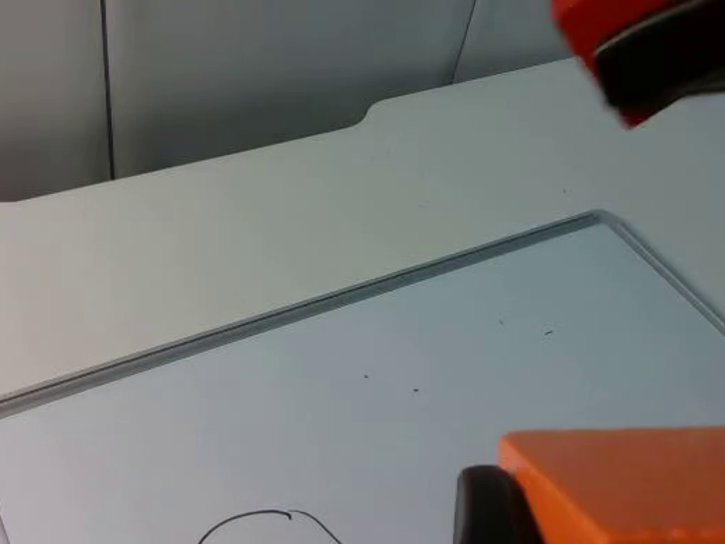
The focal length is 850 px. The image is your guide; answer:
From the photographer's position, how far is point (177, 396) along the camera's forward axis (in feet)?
1.934

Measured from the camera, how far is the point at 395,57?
35.97 inches

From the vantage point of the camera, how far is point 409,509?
0.555m

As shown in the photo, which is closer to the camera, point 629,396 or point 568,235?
point 629,396

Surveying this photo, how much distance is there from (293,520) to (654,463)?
1.490 feet

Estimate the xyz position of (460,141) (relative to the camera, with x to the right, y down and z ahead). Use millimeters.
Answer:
(101, -133, 873)

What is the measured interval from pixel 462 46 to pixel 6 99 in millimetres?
478

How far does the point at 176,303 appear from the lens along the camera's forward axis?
657 mm

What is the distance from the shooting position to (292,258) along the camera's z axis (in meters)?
0.712

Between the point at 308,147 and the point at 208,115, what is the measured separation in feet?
0.339

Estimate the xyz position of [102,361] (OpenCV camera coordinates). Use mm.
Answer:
(-182, 63, 606)

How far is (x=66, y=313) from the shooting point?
0.635m

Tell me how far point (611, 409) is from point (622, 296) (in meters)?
0.129

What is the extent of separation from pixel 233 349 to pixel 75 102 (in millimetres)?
288

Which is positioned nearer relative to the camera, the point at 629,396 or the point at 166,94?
the point at 629,396

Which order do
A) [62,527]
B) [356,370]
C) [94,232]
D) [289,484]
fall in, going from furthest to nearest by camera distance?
1. [94,232]
2. [356,370]
3. [289,484]
4. [62,527]

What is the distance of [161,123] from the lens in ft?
2.682

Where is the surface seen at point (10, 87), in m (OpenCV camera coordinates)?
(-0.290, -0.152, 0.718)

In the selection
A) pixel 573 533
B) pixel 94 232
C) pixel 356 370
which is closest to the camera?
pixel 573 533

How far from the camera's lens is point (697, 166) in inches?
35.86

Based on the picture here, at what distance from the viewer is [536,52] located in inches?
40.08

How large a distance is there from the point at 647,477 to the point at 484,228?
26.97 inches
